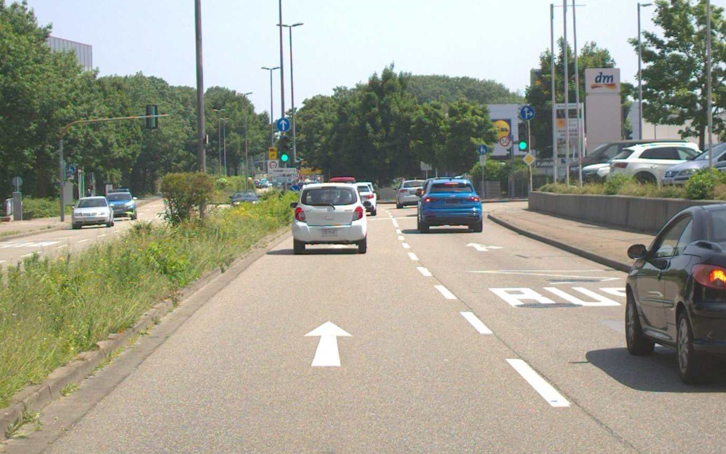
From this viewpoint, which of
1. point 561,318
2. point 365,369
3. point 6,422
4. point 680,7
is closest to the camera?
point 6,422

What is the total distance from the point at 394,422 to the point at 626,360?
470 cm

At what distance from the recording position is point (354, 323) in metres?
19.7

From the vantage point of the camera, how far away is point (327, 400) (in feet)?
42.2

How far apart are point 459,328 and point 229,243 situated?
12.2m

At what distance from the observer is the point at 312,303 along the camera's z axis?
23.0 metres

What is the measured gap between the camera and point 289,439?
10803 mm

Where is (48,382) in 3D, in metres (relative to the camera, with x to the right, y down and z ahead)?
(-2.19, 1.07, 12.56)

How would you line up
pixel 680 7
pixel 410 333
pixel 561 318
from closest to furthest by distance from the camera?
pixel 410 333 < pixel 561 318 < pixel 680 7

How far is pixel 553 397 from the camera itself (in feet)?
42.7

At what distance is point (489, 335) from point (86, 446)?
8382 millimetres

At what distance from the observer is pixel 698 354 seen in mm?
14340

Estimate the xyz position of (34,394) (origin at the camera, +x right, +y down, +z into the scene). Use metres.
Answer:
(-2.17, 1.10, 11.92)

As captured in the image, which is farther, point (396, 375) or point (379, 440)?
point (396, 375)

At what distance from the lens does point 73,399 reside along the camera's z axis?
12.6m

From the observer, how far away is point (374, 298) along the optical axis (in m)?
23.9

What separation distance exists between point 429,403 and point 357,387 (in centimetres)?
107

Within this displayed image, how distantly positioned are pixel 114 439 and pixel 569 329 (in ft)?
30.5

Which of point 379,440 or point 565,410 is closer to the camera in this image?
point 379,440

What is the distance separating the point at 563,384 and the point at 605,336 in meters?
4.69

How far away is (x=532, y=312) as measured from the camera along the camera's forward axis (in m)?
21.5

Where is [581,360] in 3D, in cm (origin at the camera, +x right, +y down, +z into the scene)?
(190, 116, 1574)

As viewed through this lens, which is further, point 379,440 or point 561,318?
point 561,318
